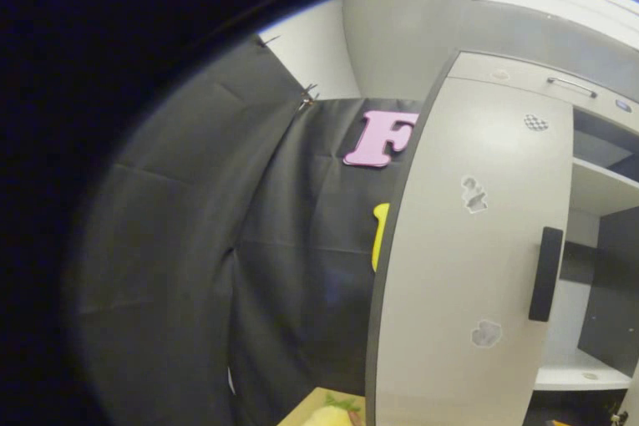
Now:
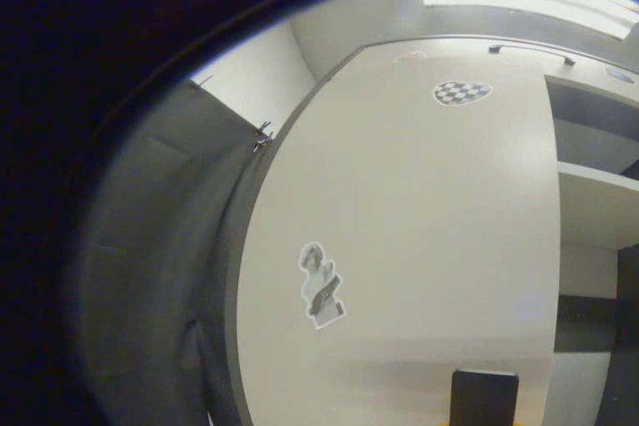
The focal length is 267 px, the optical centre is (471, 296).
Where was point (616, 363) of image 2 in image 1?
[594, 293]
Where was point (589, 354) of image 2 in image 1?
[578, 284]
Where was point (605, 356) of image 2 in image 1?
[587, 287]
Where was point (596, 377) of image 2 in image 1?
[582, 302]
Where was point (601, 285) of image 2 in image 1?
[589, 238]
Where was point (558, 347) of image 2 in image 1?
[561, 277]
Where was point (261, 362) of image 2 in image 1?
[436, 237]
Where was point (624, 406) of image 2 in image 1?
[600, 322]
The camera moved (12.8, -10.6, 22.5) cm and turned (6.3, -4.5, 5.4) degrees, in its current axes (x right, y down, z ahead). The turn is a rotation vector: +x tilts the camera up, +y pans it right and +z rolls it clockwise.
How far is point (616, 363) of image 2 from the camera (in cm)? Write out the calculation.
Match in image 1: (594, 293)
Lens distortion: too large to triangulate
Depth ~ 41.2 cm
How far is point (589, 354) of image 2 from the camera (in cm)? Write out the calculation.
Match in image 1: (578, 284)
Lens distortion: too large to triangulate
Depth ~ 42.1 cm
